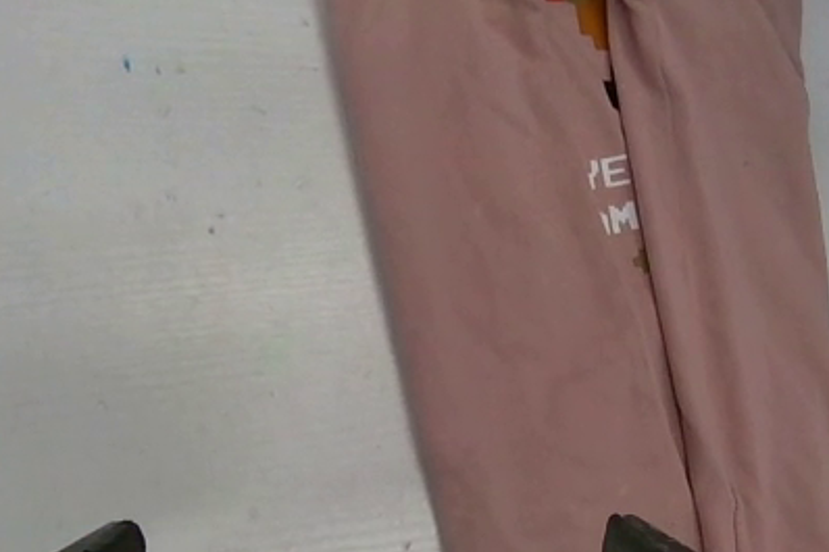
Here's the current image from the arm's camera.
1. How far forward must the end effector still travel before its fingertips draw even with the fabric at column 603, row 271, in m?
0.194 m
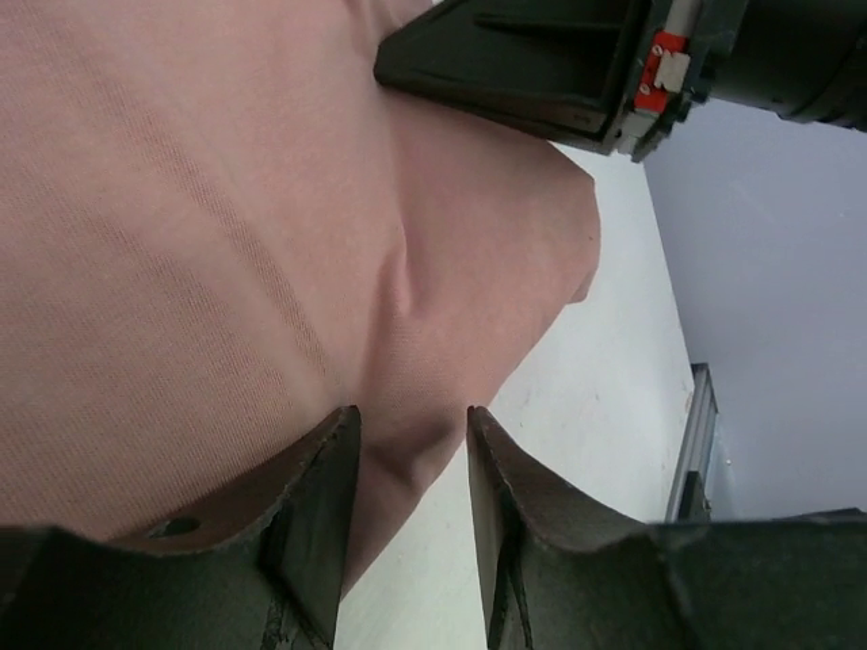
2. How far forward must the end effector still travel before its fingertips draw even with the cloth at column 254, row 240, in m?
0.022 m
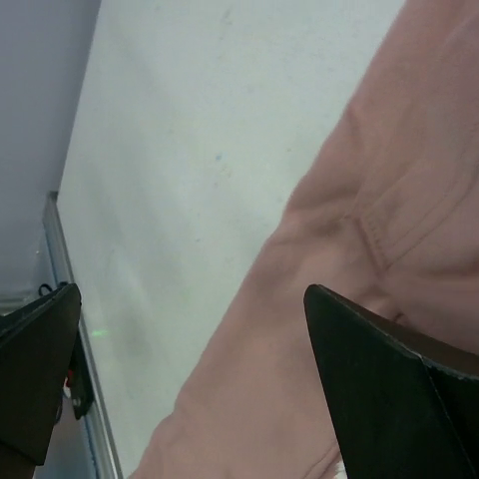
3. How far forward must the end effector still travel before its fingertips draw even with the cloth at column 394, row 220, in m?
0.025 m
